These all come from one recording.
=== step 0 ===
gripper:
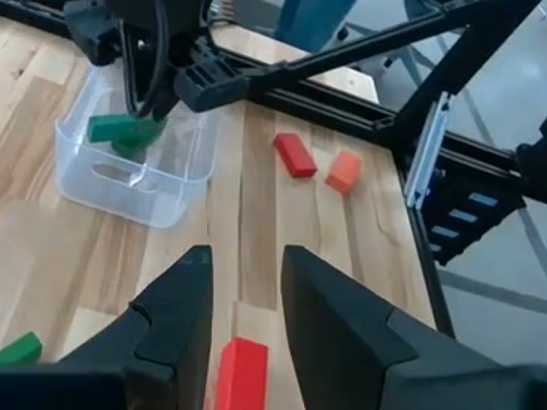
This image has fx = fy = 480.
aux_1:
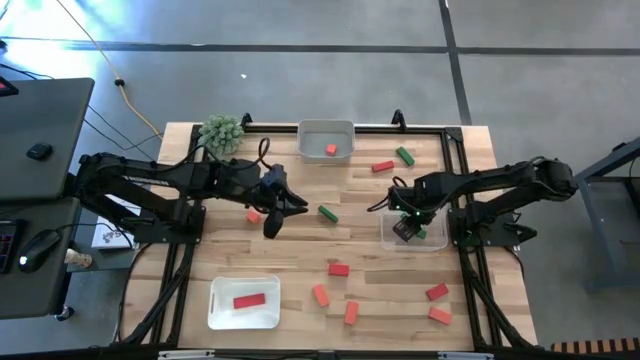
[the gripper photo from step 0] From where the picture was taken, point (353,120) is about six hundred ninety-one millimetres away.
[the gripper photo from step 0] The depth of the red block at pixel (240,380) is three hundred sixty-five millimetres.
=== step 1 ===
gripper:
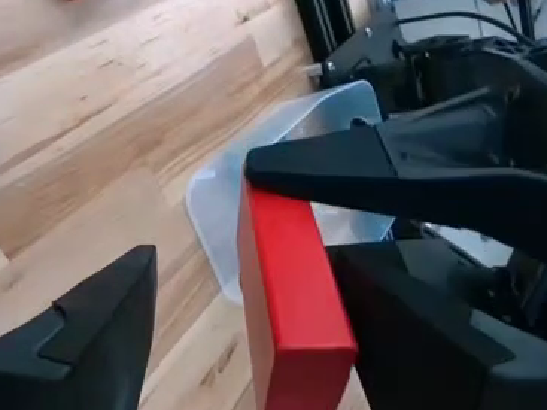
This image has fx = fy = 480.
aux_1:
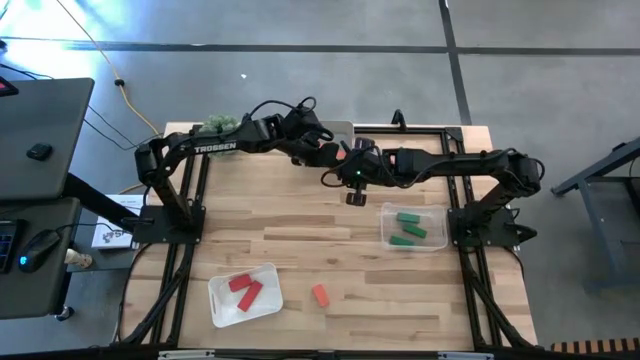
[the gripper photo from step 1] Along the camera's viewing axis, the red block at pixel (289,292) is one hundred two millimetres out.
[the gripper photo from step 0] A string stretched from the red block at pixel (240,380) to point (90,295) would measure one hundred thirty-seven millimetres.
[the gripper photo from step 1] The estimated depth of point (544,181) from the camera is one hundred twenty-one millimetres.
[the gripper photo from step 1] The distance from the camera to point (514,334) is seventy-three millimetres.
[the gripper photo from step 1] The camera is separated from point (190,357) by three hundred seventy-one millimetres.
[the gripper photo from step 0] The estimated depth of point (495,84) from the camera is three thousand one hundred fifty-eight millimetres.
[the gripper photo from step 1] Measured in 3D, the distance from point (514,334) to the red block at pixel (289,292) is forty-two millimetres.
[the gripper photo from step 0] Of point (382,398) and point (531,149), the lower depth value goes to point (382,398).
